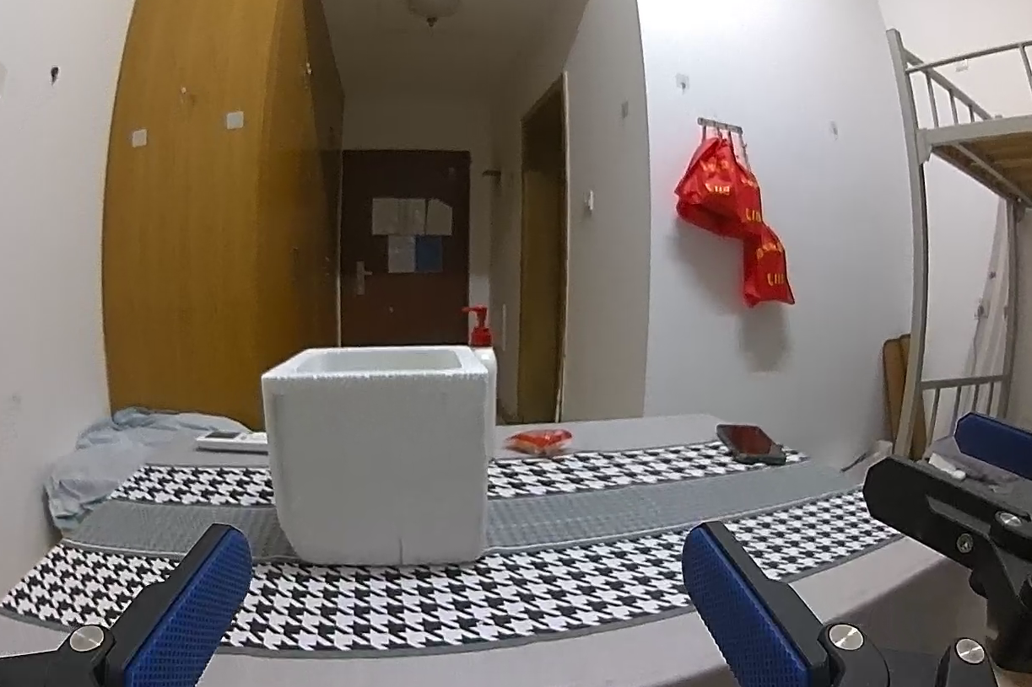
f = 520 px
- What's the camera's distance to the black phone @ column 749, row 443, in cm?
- 68.3 cm or so.
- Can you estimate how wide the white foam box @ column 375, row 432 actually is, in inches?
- Close to 6.7 in.
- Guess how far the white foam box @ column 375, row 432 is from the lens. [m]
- 0.389 m, roughly.
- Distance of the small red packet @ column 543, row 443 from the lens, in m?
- Its depth is about 0.697 m.
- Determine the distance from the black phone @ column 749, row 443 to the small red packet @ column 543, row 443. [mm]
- Straight line: 314 mm.
